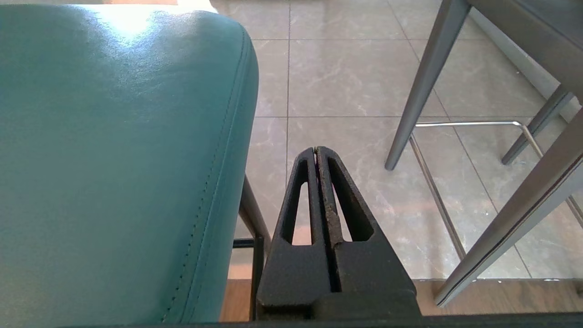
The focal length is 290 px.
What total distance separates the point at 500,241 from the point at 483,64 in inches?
48.65

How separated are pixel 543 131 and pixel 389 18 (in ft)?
3.355

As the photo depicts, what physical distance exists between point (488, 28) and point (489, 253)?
1534mm

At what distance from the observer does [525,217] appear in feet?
1.379

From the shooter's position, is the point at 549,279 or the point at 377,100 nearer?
the point at 549,279

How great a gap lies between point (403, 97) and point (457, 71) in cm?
36.9

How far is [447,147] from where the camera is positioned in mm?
1026

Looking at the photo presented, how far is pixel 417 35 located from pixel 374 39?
25.3 cm

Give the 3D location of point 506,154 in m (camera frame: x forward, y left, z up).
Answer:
(0.969, -0.705, 0.035)

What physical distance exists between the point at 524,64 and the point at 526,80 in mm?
78

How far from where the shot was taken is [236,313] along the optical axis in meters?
0.673

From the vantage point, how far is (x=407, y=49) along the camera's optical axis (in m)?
1.459

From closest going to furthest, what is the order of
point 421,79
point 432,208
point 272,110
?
point 421,79 → point 432,208 → point 272,110

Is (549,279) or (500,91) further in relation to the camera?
(500,91)

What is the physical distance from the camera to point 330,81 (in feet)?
4.169

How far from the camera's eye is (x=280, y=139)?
1041 mm

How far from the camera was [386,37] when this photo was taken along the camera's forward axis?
5.073 feet

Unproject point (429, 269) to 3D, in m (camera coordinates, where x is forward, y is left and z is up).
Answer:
(0.742, -0.343, -0.267)

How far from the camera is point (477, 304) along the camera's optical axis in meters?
0.689

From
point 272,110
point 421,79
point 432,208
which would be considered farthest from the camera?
point 272,110

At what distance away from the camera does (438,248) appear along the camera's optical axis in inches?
30.69

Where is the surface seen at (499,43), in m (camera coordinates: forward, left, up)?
(1.476, -1.040, 0.613)
